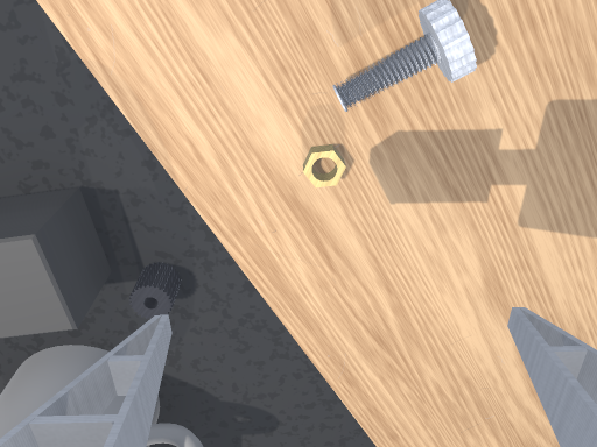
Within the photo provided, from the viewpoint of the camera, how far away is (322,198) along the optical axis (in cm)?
23.0

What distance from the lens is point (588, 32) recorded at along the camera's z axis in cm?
19.6

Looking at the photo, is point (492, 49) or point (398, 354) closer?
point (492, 49)

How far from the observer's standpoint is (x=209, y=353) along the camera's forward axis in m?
0.274

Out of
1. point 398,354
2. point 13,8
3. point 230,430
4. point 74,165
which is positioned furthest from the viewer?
point 230,430

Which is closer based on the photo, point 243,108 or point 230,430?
point 243,108

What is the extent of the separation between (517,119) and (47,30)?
0.638 ft

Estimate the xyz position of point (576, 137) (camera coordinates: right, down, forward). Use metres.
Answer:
(0.120, -0.037, 0.216)

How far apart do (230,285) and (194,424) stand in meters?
0.105

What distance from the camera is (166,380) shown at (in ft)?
0.928

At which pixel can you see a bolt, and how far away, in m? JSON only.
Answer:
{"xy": [430, 49], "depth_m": 0.180}

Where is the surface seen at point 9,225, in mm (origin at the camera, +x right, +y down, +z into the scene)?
(-114, 1, 198)

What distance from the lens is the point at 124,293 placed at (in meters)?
0.255

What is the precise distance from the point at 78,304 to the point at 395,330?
0.156 m

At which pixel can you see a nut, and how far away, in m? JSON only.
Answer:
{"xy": [324, 177], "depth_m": 0.220}

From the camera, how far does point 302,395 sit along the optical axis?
289 mm

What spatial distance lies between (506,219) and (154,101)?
167 millimetres

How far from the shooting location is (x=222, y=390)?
0.287 metres

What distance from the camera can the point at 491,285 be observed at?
25.3 centimetres
